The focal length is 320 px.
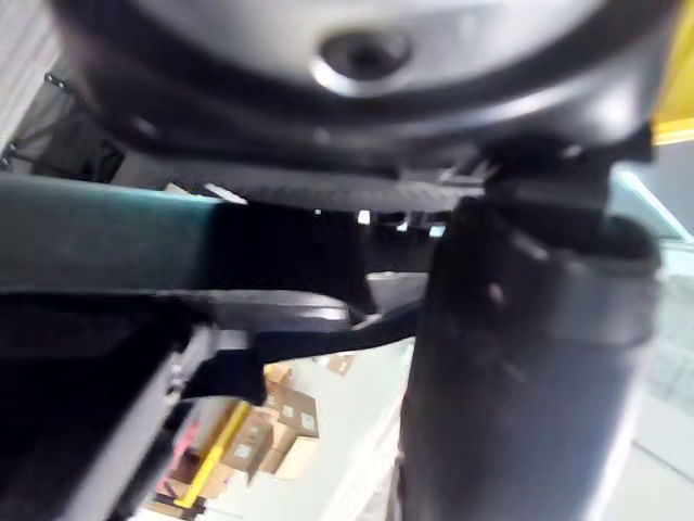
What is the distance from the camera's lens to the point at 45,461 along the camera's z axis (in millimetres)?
63

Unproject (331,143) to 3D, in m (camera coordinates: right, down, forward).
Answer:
(-0.005, -0.021, 0.050)

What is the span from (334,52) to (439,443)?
7.0 centimetres

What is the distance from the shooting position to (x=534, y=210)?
2.03 inches

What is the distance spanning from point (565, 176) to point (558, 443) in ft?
0.140

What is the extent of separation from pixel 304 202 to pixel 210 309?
77mm

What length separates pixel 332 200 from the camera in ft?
0.239

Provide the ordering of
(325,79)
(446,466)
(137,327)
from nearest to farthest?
(325,79) → (446,466) → (137,327)

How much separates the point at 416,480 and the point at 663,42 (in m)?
0.088

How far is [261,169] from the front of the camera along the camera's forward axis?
0.180ft

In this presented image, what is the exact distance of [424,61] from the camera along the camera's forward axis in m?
0.042

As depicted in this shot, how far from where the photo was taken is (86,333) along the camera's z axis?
0.088m

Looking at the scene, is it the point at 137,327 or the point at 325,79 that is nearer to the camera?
the point at 325,79

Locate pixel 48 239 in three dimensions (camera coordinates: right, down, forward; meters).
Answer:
(-0.100, -0.012, 0.103)

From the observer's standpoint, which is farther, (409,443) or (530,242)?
(409,443)

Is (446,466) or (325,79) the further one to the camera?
(446,466)

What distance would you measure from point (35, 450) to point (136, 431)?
2.3 centimetres

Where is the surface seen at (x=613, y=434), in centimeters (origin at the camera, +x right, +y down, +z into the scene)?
(3.8, 2.3, 4.9)

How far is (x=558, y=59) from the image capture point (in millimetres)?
40

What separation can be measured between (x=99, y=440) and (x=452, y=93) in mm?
96

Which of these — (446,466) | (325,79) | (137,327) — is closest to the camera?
(325,79)

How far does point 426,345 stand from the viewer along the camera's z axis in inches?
2.72

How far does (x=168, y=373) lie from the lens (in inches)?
3.98
